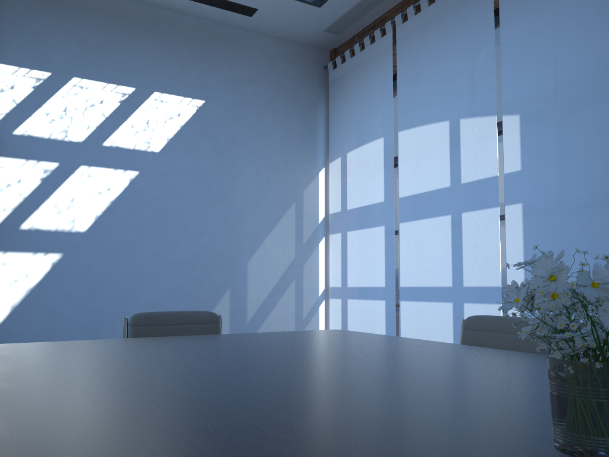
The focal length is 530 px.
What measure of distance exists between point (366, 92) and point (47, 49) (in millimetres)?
3187

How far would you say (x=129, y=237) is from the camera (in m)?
5.24

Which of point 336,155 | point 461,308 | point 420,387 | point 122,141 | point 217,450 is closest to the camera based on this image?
point 217,450

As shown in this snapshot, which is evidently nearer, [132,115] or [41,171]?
[41,171]

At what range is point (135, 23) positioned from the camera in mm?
5399

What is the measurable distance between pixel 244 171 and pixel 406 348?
412 cm

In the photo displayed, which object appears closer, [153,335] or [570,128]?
[153,335]

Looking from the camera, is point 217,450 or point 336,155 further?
point 336,155

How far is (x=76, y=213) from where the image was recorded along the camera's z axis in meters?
5.01

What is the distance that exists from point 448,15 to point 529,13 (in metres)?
0.89

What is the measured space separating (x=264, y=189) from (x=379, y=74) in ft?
5.78

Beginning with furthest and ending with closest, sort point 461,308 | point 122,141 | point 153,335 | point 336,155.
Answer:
point 336,155, point 122,141, point 461,308, point 153,335

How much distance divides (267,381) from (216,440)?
1.77 ft

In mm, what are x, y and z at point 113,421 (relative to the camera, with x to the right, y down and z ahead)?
(-347, 312, 957)

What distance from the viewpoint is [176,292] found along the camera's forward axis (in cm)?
543

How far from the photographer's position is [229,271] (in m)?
5.74

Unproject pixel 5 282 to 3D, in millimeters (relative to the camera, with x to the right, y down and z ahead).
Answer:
(-2657, 297, 4686)

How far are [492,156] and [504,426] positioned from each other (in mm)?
3616

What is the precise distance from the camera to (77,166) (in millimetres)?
5039

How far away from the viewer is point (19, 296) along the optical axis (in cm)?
473

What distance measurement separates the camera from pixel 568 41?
365 cm

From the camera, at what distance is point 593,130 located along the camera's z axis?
347 cm

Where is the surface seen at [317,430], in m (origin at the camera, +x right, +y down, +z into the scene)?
(0.02, 0.31, 0.90)
